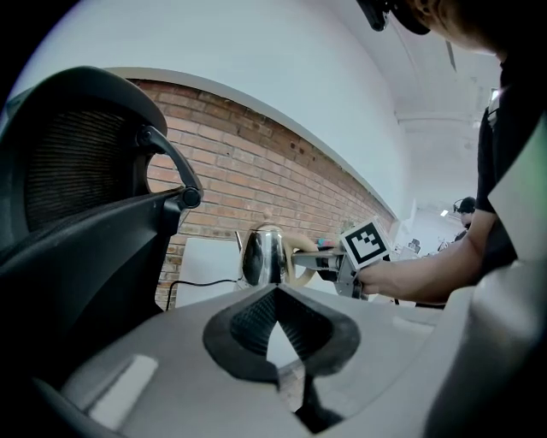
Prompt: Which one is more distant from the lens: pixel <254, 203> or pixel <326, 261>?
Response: Pixel <254, 203>

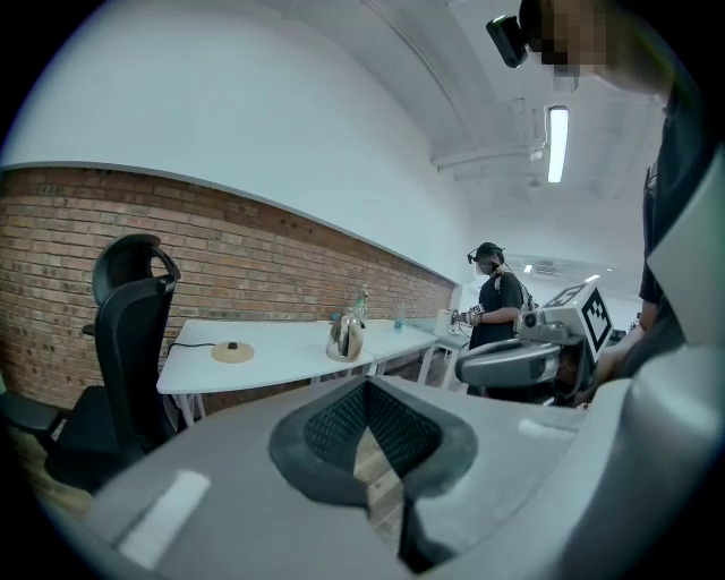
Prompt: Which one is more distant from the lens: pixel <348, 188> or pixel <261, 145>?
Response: Pixel <348, 188>

